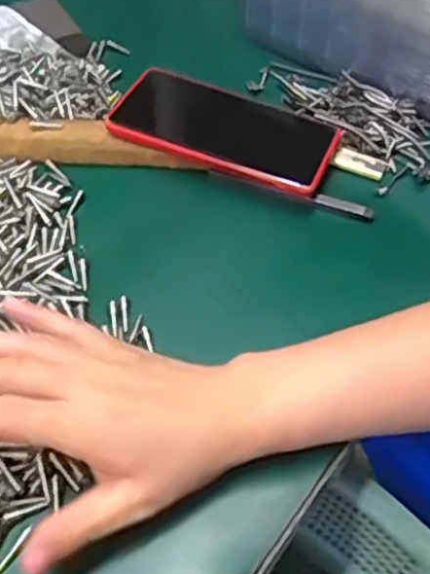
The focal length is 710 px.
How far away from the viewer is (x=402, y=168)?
528 mm

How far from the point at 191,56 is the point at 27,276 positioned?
30.6cm

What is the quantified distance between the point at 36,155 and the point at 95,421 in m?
0.25

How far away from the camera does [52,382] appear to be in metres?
0.36

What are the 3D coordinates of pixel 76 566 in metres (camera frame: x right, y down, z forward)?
(-0.066, 0.133, 0.367)

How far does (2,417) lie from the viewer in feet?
1.13

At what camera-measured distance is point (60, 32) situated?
0.60 metres

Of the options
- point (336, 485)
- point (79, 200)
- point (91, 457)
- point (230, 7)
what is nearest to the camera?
point (91, 457)

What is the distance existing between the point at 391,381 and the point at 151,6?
487 millimetres

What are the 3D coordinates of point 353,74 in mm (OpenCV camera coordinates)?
(115, -177, 572)

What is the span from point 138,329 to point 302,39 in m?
0.29

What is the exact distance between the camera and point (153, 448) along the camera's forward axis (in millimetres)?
357

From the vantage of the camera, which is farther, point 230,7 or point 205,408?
point 230,7

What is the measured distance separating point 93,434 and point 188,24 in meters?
0.47

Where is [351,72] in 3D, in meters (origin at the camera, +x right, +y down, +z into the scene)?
(0.114, -0.178, 0.572)

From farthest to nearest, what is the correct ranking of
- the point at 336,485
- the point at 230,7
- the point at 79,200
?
1. the point at 230,7
2. the point at 79,200
3. the point at 336,485

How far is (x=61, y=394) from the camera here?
355mm

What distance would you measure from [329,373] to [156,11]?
1.533ft

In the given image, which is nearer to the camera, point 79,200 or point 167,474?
point 167,474

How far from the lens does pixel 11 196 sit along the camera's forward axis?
498 millimetres

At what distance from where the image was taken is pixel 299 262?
51.5 cm

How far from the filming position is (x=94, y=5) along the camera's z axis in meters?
0.71

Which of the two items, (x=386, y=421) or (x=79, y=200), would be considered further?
(x=79, y=200)
